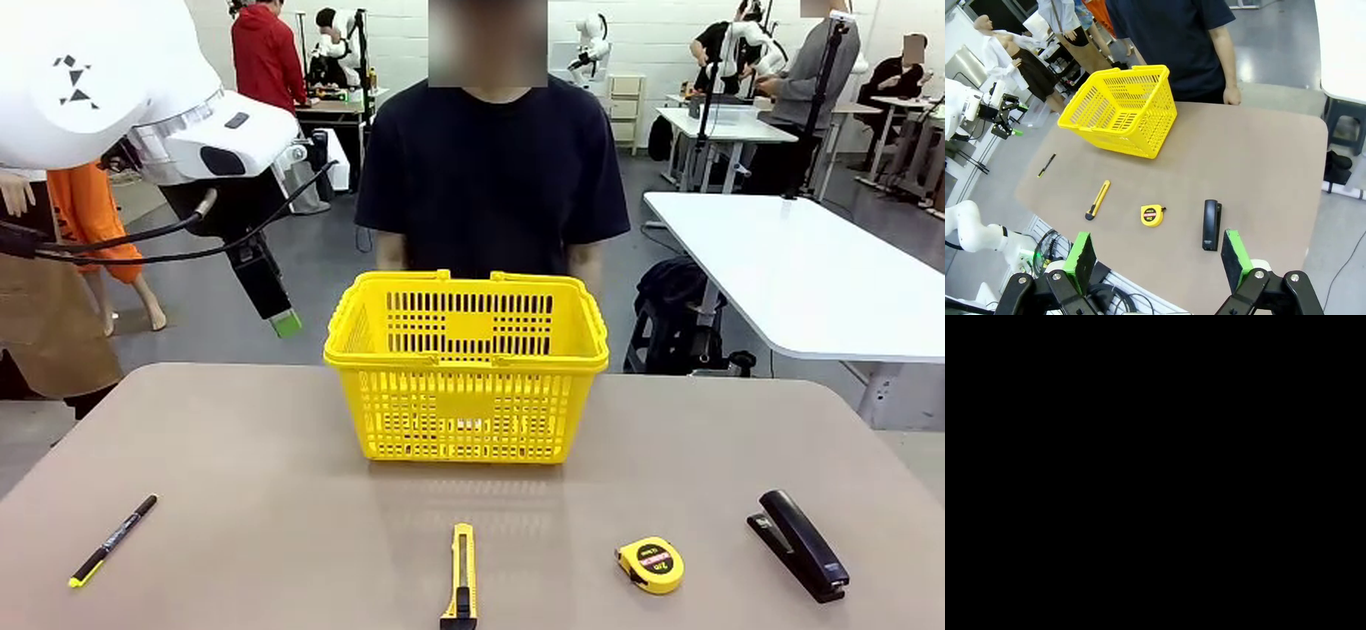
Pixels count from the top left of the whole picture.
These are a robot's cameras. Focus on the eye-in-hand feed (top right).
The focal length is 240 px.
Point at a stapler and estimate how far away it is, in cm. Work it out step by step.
Position in the image: (1211, 225)
Edge pixels: (1209, 251), (1213, 199)
Apparent size = √((1213 - 1209)² + (251 - 199)²) = 52 px
Actual size ≈ 11.8 cm
Depth = focal length × actual size / apparent size = 240 × 11.8 / 52 = 54.5 cm
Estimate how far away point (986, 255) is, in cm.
218.6
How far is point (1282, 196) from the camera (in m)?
0.515
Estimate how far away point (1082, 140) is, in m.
0.970
